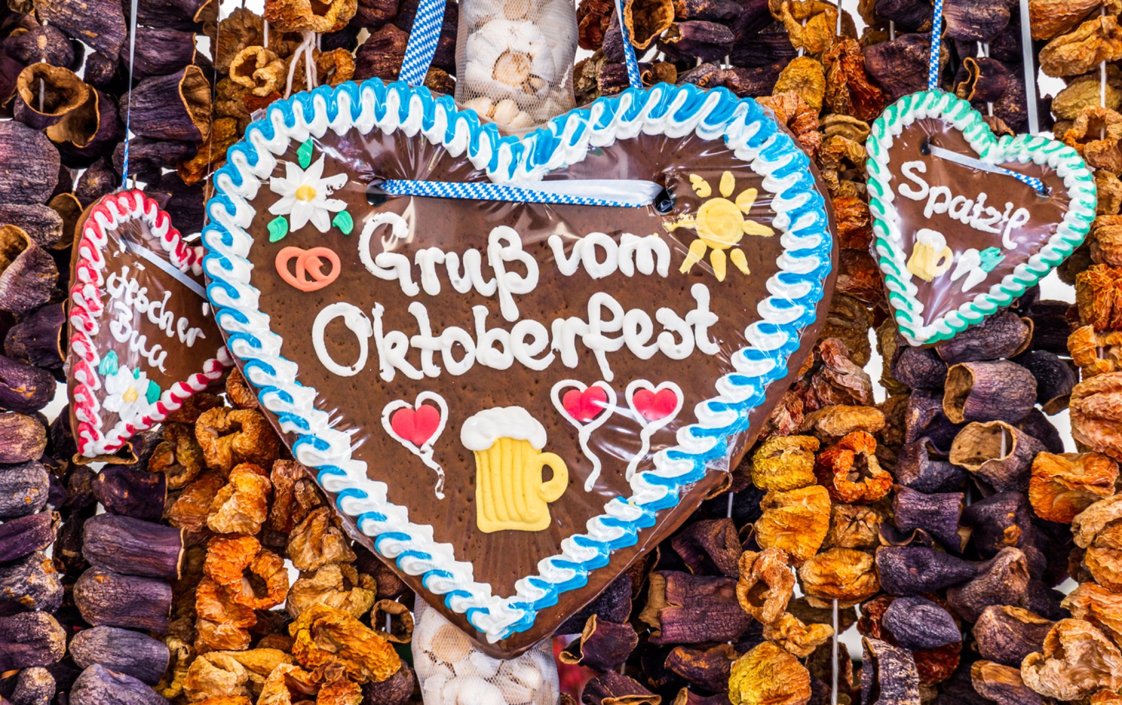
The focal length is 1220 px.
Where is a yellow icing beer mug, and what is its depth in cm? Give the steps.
Location: (511, 469)
Edge pixels: (496, 406), (527, 530)
Apparent span = sqrt((527 - 496)^2 + (530 - 406)^2) = 128 px
Physical span: about 6.2 cm
Distance from the camera = focal length * physical span / apparent span = 1220 * 6.2 / 128 = 59.1 cm
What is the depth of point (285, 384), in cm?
59.2
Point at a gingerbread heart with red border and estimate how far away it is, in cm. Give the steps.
Location: (135, 322)
Edge pixels: (119, 448), (142, 192)
Apparent span = sqrt((142 - 119)^2 + (448 - 192)^2) = 257 px
Physical span: about 12.8 cm
Distance from the camera = focal length * physical span / apparent span = 1220 * 12.8 / 257 = 60.8 cm
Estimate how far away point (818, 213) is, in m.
0.585
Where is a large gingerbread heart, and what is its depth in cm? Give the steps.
Location: (517, 328)
Edge pixels: (225, 328), (818, 324)
Apparent span = sqrt((818 - 225)^2 + (328 - 324)^2) = 593 px
Physical span: about 28.7 cm
Distance from the camera = focal length * physical span / apparent span = 1220 * 28.7 / 593 = 59.0 cm
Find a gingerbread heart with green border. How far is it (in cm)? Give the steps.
Location: (967, 212)
Edge pixels: (956, 333), (969, 104)
Apparent span = sqrt((969 - 956)^2 + (333 - 104)^2) = 229 px
Physical span: about 11.7 cm
Distance from the camera = focal length * physical span / apparent span = 1220 * 11.7 / 229 = 62.3 cm
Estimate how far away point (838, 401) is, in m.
0.644
